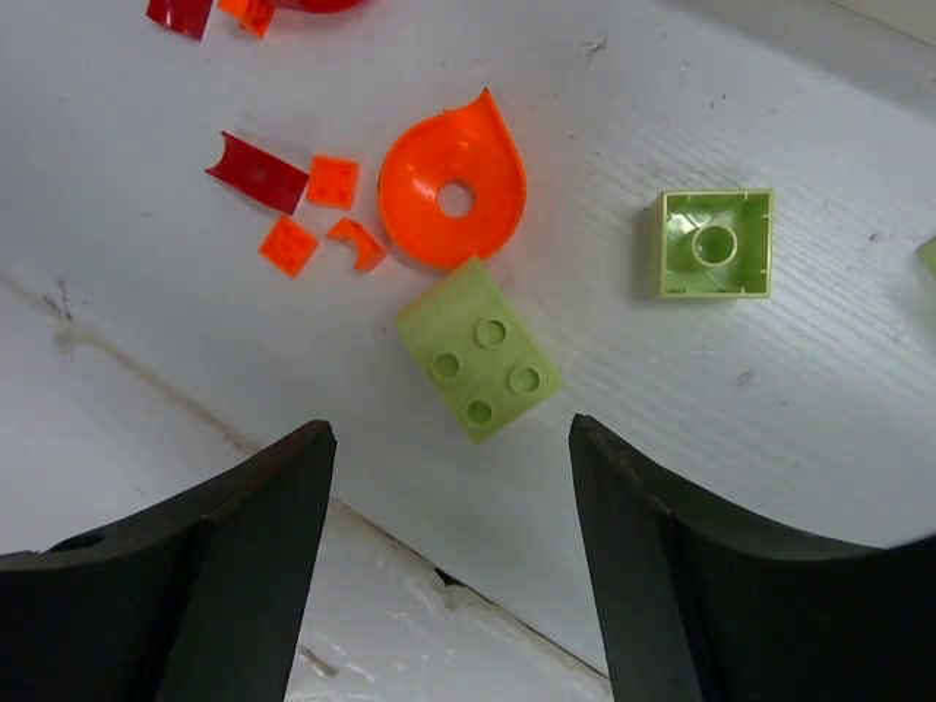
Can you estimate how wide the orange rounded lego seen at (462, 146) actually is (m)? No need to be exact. 0.05
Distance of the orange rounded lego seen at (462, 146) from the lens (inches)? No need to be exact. 7
